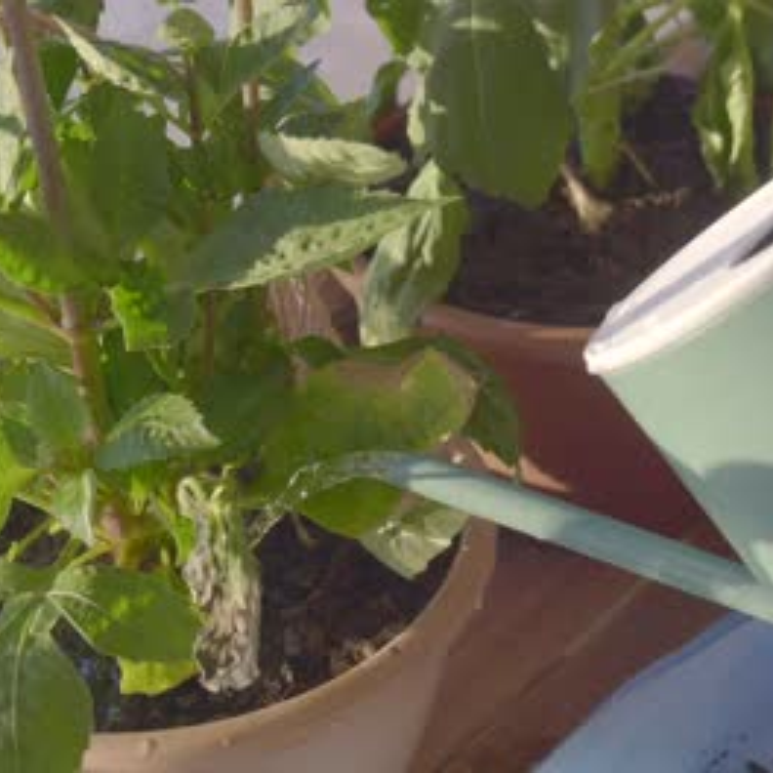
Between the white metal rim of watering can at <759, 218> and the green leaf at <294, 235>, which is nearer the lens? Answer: the white metal rim of watering can
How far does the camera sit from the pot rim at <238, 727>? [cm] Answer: 101.1 cm
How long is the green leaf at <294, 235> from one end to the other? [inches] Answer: 3.8 in
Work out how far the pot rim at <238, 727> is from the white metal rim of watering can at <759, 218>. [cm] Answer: 31.0 cm
